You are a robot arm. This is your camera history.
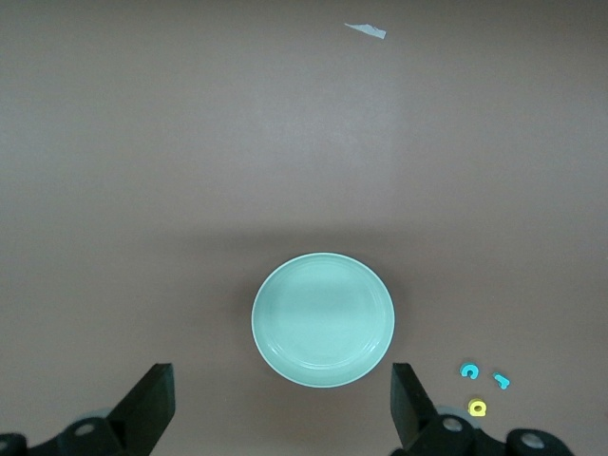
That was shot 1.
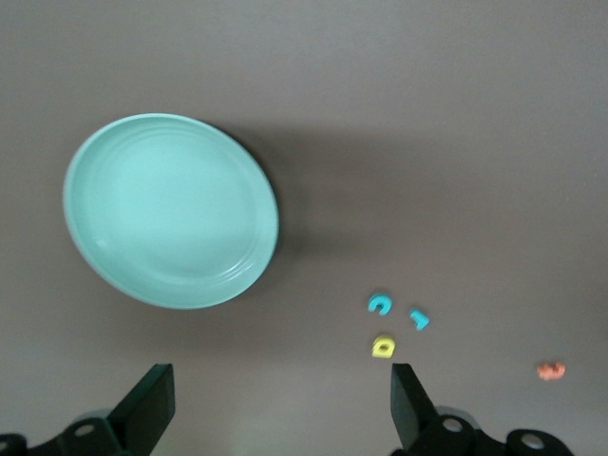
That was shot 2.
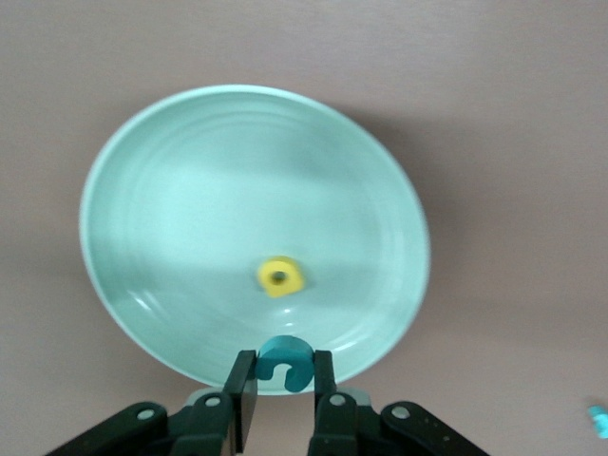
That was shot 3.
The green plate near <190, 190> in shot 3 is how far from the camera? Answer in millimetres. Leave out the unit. 219
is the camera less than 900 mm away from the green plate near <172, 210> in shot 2 yes
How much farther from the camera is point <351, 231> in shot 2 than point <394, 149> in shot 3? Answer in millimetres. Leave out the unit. 177
